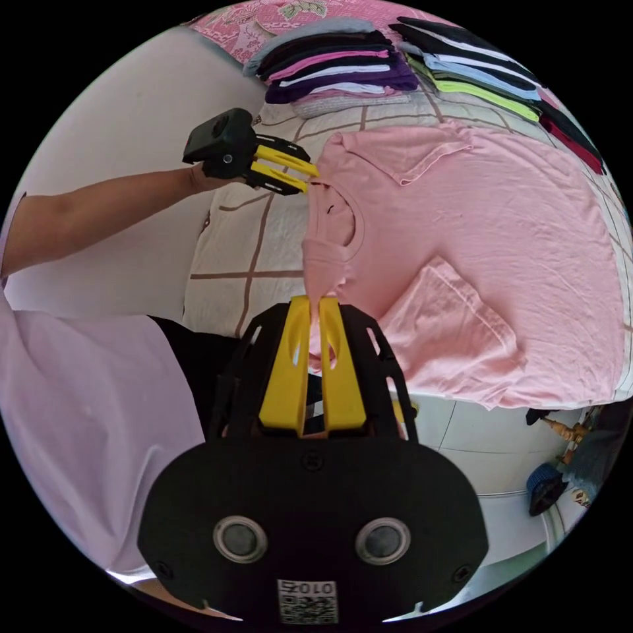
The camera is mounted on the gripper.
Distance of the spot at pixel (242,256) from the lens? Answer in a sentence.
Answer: The spot at pixel (242,256) sits 33.3 cm from the camera.
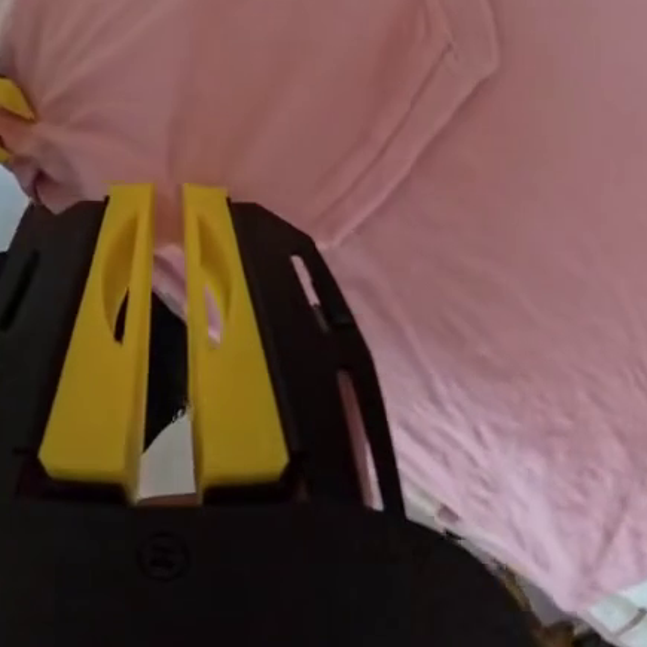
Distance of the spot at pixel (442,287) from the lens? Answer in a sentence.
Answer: The spot at pixel (442,287) sits 15.7 cm from the camera.
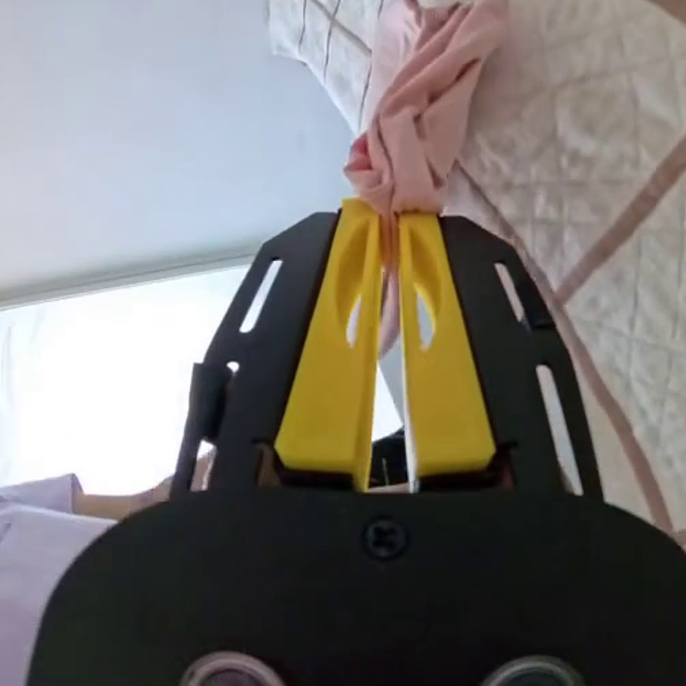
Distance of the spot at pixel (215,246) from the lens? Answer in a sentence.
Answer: The spot at pixel (215,246) sits 119.5 cm from the camera.
